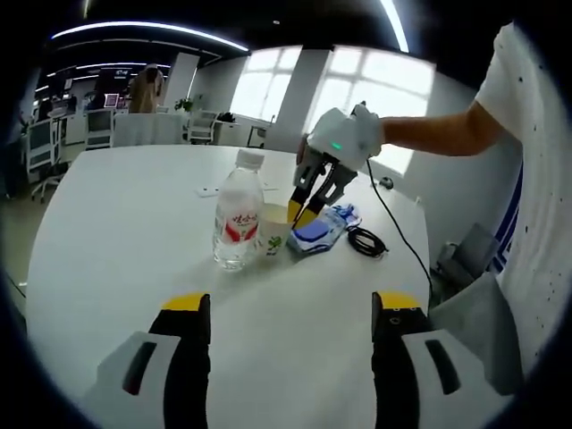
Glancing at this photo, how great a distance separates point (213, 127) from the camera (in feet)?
9.538

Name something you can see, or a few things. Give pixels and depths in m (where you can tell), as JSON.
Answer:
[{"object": "clear water bottle", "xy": [239, 214]}, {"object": "black cable", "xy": [366, 241]}, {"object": "white round table", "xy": [116, 241]}, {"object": "paper cup", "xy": [273, 231], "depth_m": 0.283}, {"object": "grey chair", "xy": [474, 305]}, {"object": "blue packet", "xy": [317, 231], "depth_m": 0.438}]

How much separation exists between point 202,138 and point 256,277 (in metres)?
3.285

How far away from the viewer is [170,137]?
0.864 metres

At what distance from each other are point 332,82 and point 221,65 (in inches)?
156.04

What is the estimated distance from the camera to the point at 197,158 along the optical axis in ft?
2.270

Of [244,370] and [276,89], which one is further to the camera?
[276,89]

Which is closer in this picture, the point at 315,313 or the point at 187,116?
the point at 315,313

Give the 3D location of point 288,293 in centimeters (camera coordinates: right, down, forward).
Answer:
(-0.5, 12.1, 26.4)

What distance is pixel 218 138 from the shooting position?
3069 mm

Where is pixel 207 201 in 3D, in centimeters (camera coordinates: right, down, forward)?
(-20.3, -2.8, 42.7)

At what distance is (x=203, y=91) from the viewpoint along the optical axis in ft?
15.481

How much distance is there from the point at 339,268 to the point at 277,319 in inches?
7.11

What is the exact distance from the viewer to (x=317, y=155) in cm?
25.7

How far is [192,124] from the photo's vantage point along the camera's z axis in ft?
8.647

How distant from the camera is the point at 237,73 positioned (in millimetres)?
3733

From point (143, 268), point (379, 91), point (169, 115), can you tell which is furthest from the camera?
point (379, 91)

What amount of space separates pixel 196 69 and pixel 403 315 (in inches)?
264.37
